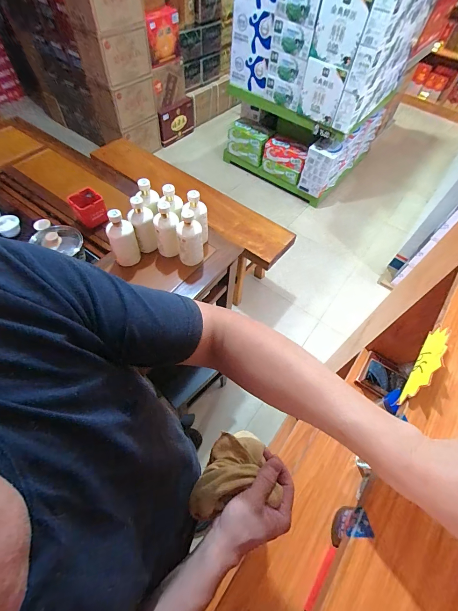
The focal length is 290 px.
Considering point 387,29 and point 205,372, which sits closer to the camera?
point 205,372

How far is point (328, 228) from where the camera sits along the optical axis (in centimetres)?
244.5

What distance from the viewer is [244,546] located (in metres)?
0.350

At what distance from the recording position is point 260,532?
1.155 ft

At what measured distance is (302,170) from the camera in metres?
2.325

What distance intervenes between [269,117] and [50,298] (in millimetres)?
2716

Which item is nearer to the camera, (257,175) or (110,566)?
(110,566)

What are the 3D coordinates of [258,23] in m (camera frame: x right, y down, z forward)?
(0.200, -1.928, 1.975)

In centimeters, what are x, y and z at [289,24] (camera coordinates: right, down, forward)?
(38.6, -177.7, 182.4)

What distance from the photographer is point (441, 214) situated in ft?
5.416

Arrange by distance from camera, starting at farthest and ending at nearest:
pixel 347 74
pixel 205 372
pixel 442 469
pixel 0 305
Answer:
1. pixel 347 74
2. pixel 205 372
3. pixel 442 469
4. pixel 0 305

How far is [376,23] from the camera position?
153.3 centimetres

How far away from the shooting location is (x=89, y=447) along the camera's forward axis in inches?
9.07

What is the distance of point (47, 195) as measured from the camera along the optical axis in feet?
4.087

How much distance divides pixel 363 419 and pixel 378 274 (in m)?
2.165

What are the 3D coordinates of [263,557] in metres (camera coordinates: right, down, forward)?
(0.064, 0.462, 0.529)

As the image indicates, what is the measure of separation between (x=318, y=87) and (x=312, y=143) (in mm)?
343

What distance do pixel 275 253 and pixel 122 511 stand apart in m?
1.358

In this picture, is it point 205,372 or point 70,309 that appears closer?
point 70,309

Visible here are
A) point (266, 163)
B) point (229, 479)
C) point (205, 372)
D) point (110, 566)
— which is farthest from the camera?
point (266, 163)

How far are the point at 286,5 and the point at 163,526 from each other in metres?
2.553

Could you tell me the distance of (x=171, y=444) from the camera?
1.273ft

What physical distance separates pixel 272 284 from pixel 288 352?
66.54 inches
